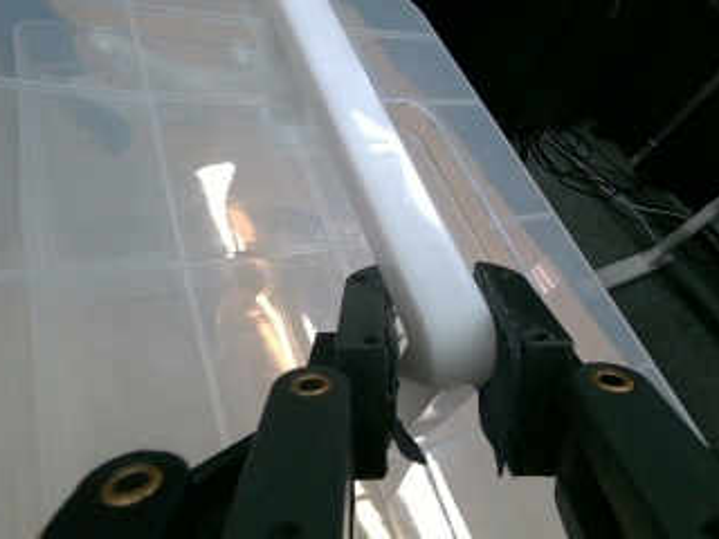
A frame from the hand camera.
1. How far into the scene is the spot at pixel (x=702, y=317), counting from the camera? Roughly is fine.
5 feet.
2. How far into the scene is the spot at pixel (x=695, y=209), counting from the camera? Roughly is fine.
6 feet.
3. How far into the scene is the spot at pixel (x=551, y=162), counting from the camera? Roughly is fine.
6 feet.
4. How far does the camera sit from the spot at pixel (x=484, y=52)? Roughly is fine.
5 feet.
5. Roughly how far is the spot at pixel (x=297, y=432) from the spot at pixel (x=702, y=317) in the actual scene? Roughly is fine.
6 feet.
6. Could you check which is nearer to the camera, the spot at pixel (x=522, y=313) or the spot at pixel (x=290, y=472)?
The spot at pixel (x=290, y=472).
